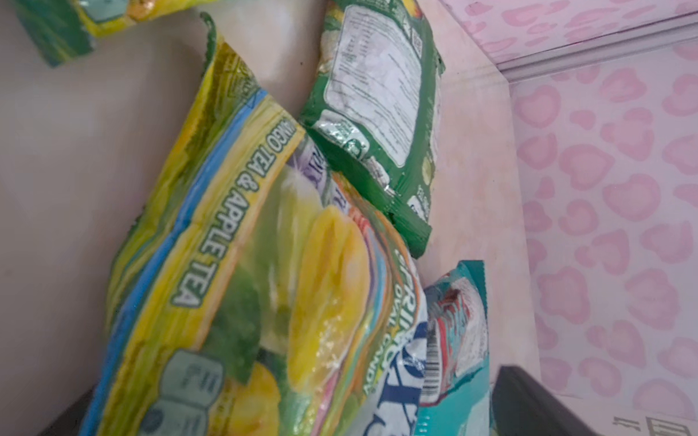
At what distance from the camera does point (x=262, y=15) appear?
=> About 6 in.
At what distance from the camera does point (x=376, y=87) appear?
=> About 7 in.
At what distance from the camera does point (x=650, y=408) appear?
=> About 27 in.
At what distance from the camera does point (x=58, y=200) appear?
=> About 3 in.
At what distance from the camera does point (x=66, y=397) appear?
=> About 3 in.
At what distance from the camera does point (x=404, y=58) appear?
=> About 7 in.
